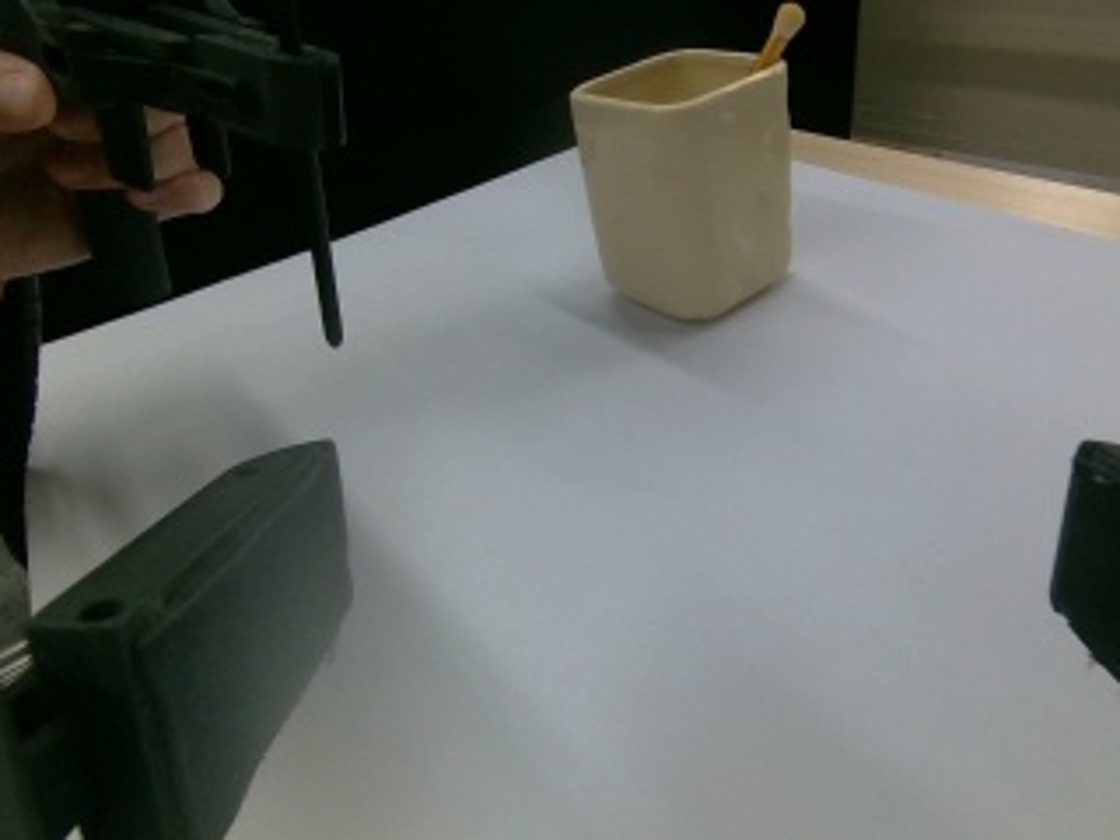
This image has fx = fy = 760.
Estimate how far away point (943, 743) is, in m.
0.199
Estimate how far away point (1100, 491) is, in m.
0.082
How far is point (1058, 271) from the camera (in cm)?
37.1
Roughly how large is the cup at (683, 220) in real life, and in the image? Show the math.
Physical span ≈ 13.9 cm
Endpoints: (677, 50), (687, 320)
Span in pixels = √((687 - 677)² + (320 - 50)²) = 270 px
